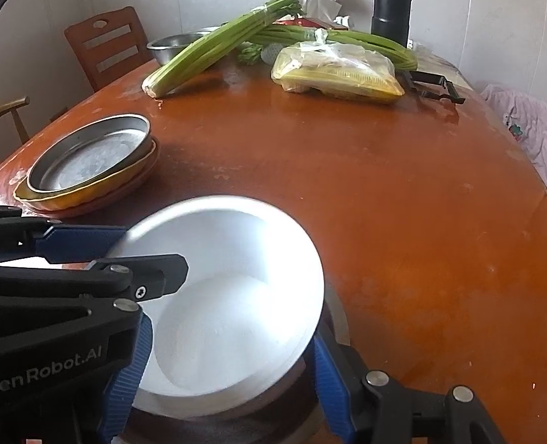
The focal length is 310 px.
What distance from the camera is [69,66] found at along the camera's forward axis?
3.420ft

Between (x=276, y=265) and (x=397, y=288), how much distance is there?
0.388ft

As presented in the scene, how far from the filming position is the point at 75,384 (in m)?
0.053

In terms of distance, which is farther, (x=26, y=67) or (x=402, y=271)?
(x=26, y=67)

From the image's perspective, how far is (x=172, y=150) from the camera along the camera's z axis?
13.38 inches

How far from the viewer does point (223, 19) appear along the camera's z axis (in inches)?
42.23

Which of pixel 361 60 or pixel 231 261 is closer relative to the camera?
pixel 231 261

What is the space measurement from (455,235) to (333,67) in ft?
1.055

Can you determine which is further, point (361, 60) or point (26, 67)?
point (26, 67)

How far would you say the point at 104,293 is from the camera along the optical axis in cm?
8.1

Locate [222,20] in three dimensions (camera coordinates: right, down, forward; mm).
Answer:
(-179, -843, 1078)

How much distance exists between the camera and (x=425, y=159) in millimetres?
354

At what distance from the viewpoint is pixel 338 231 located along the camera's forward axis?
0.257 meters

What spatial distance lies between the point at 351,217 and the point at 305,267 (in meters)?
0.157

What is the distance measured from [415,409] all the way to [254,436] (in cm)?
7.5

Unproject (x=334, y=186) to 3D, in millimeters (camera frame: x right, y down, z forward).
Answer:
(61, -35, 300)

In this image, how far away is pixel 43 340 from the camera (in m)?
0.045

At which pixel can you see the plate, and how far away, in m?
[230, 314], 0.148 m
